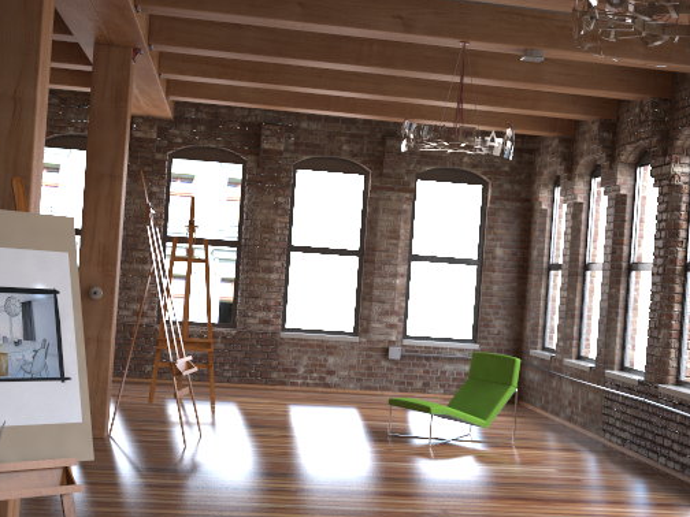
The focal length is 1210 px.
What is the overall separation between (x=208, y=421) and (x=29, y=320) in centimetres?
664

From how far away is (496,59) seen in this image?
10030mm

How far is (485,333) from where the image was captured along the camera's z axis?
14948 mm

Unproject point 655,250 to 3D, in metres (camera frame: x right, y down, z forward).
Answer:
(2.70, -0.07, 10.37)

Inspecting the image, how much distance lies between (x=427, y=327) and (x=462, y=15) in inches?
275

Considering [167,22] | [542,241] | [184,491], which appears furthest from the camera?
[542,241]

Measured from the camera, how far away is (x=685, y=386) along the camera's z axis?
9838 mm

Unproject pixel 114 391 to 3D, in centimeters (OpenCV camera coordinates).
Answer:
(-245, 143, 1321)

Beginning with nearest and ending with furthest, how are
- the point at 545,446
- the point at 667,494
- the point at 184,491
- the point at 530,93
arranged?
the point at 184,491 < the point at 667,494 < the point at 545,446 < the point at 530,93

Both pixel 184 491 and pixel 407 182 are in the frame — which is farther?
pixel 407 182

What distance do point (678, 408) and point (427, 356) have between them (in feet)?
18.2

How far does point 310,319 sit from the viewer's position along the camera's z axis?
1487 centimetres

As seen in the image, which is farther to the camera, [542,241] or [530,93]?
[542,241]

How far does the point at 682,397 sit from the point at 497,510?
2625 millimetres

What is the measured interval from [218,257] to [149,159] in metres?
1.40

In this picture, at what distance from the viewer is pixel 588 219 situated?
1299 cm

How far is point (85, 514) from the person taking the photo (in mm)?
6778

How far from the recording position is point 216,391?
13891 mm

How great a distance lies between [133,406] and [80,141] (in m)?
4.01

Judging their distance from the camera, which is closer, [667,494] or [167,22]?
[667,494]

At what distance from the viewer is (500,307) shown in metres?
14.9

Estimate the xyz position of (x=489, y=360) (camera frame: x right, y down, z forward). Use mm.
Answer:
(1331, 941, 11092)

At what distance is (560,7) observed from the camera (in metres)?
7.28
